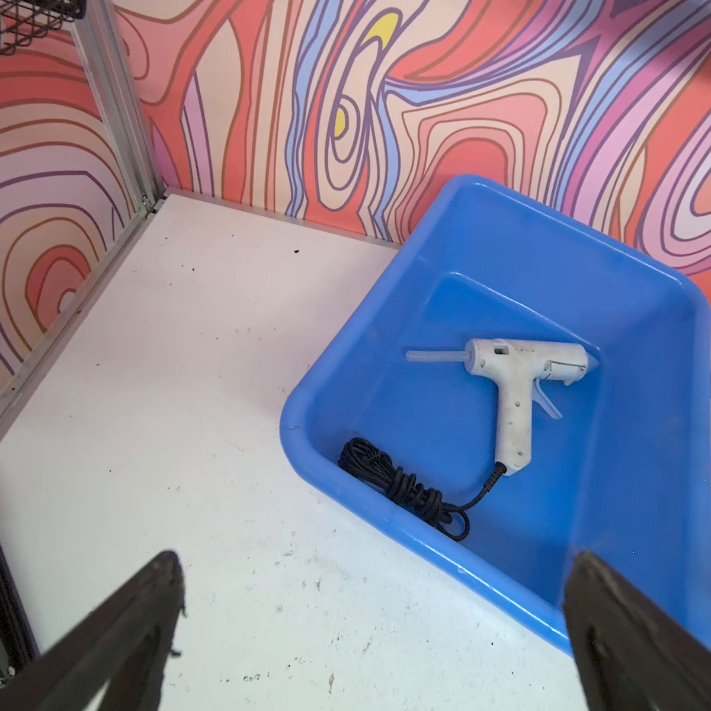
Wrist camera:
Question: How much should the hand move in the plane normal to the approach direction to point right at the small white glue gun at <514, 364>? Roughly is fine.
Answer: Move 16 centimetres right and 13 centimetres down.

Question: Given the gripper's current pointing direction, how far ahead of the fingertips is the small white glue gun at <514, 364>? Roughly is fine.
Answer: That'd be 33 centimetres.

